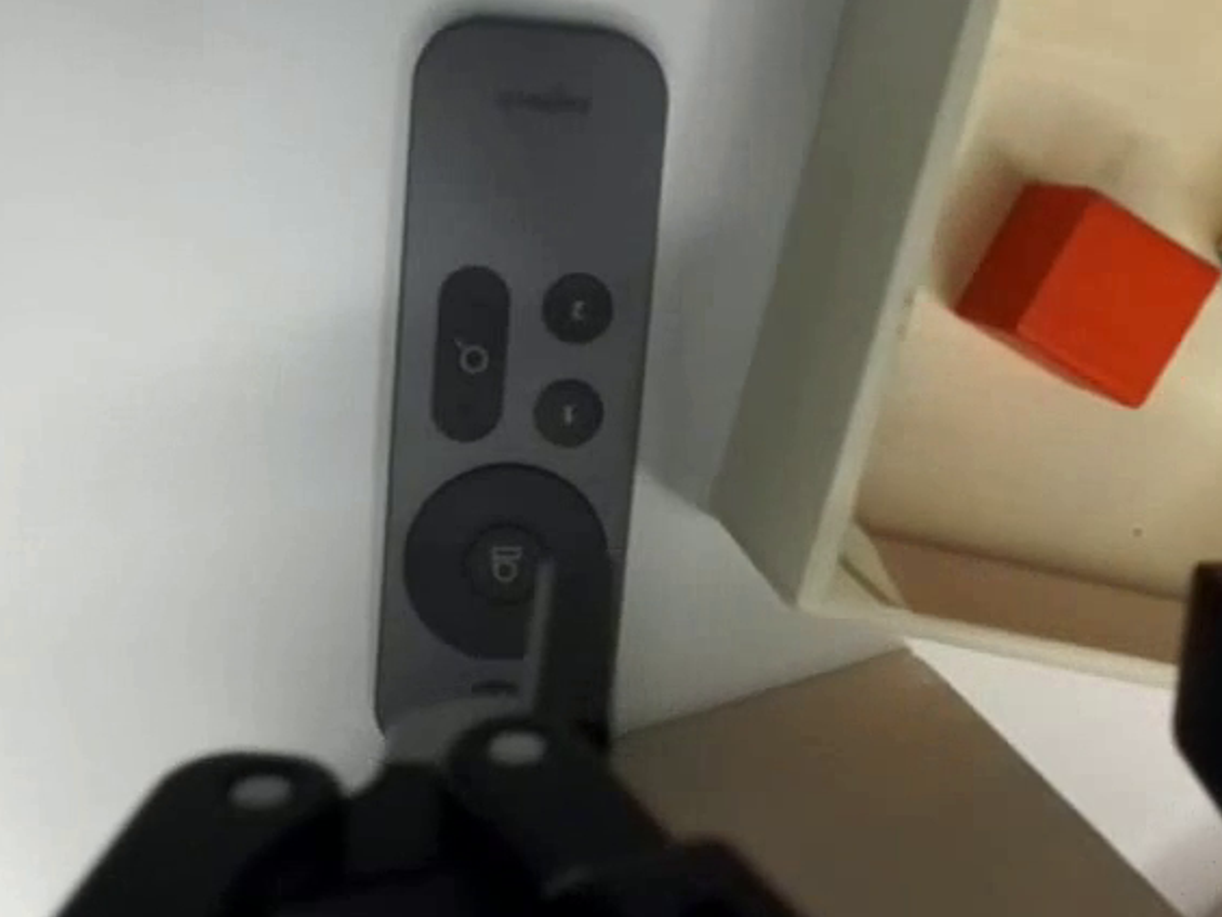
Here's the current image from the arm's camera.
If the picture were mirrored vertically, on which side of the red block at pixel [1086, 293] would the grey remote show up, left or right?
Left
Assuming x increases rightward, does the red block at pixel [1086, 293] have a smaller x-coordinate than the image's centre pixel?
No
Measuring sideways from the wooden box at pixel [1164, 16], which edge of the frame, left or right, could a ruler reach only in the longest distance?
Left
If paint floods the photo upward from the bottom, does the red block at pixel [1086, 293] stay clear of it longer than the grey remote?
No
